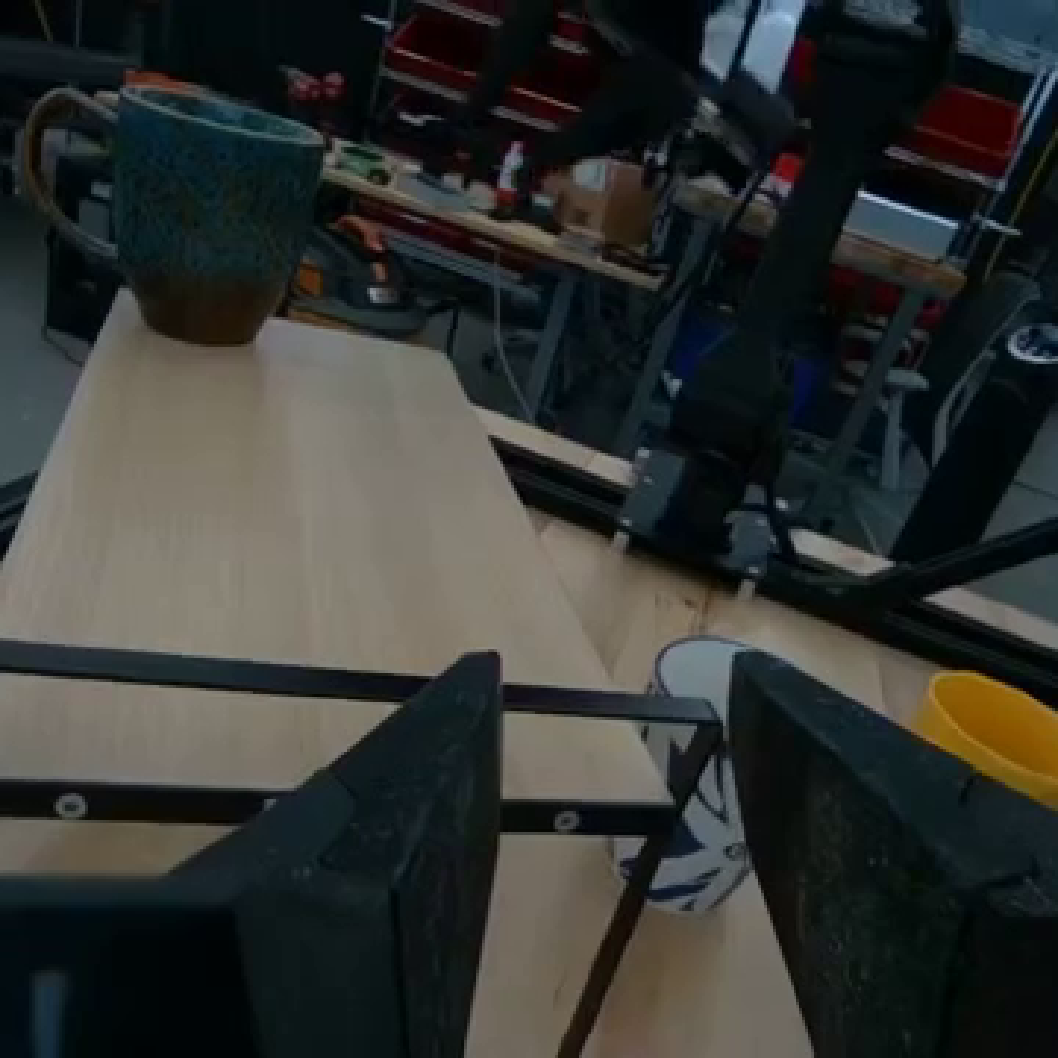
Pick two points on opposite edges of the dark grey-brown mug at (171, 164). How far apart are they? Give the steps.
Physical span ≈ 10.9 cm
Edge pixels: (129, 281), (199, 90)
Apparent span = sqrt((199 - 129)^2 + (281 - 90)^2) = 203 px
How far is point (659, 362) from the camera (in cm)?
304.2
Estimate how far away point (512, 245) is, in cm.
288.7
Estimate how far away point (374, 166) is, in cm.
312.5
